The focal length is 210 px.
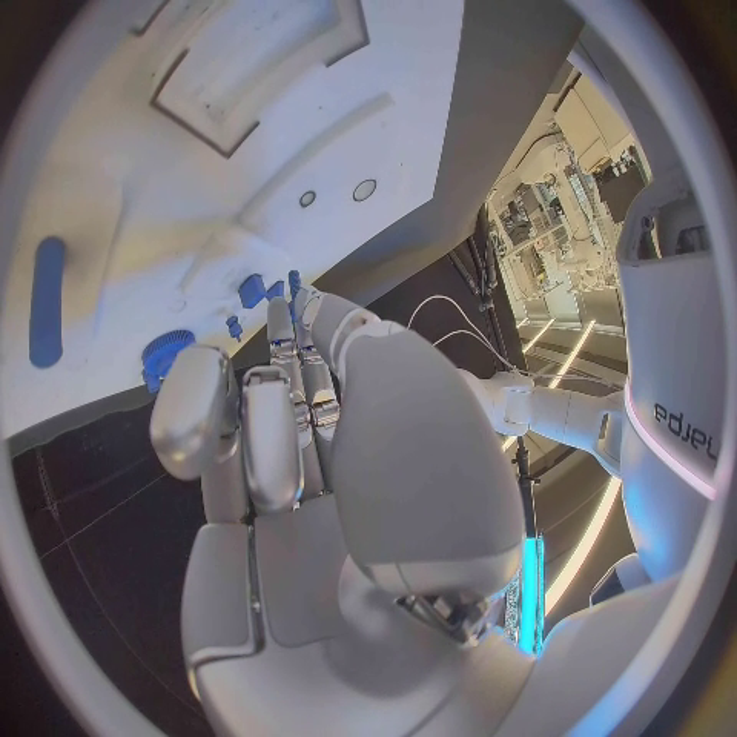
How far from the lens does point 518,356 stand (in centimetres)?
118.4

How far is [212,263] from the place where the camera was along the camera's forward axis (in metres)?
0.124

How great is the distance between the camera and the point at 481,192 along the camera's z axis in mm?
272

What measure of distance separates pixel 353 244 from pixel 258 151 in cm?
17.5

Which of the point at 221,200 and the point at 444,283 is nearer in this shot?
the point at 221,200

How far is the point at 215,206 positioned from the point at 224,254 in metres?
0.041

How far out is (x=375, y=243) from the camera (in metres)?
0.276

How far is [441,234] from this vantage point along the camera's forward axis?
387 millimetres

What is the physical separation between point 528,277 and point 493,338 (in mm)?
3480

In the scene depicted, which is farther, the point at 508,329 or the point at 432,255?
the point at 508,329

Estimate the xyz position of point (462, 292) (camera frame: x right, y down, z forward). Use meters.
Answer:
(0.334, -0.197, 0.617)

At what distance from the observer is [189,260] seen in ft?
0.347

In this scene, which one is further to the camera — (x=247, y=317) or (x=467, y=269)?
(x=467, y=269)

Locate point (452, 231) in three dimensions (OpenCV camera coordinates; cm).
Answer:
(20.5, -24.6, 40.3)

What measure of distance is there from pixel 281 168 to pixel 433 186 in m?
0.188

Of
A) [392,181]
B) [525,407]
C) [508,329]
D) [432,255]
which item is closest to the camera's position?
[392,181]

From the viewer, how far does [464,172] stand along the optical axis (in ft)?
0.645

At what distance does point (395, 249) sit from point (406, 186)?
0.167 metres

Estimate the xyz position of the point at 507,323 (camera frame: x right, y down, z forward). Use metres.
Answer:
(0.972, -0.235, 1.167)

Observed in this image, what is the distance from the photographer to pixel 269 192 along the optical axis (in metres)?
0.104

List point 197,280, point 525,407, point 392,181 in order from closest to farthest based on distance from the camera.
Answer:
point 197,280 < point 392,181 < point 525,407

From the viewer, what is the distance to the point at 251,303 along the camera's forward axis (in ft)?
0.560
